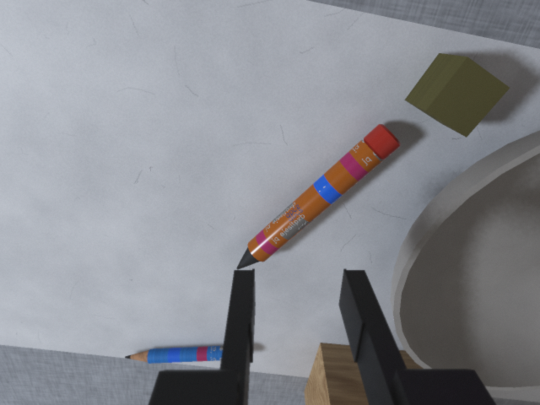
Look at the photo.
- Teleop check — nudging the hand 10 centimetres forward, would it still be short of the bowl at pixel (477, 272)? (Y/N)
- N.
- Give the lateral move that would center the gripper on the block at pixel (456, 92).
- Right 6.3 centimetres.
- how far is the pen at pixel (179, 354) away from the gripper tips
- 15.8 centimetres.
